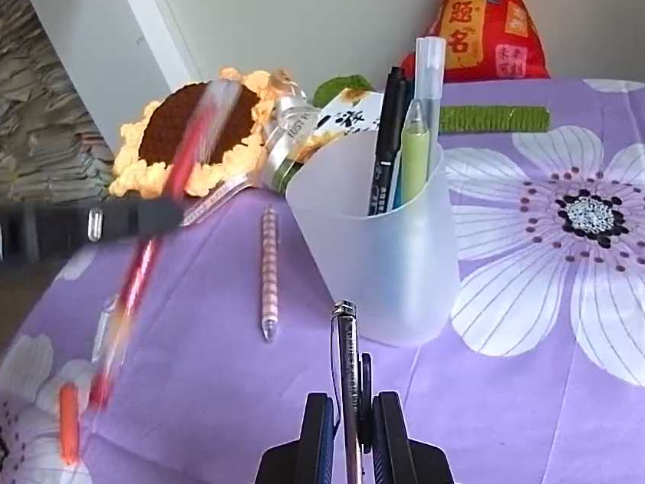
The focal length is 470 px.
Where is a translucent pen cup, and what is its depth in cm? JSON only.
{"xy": [394, 263], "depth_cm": 20.9}
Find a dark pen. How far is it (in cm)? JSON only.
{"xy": [394, 90], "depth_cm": 21.1}
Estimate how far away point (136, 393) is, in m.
0.283
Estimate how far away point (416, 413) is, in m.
0.227
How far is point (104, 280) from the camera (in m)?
0.387
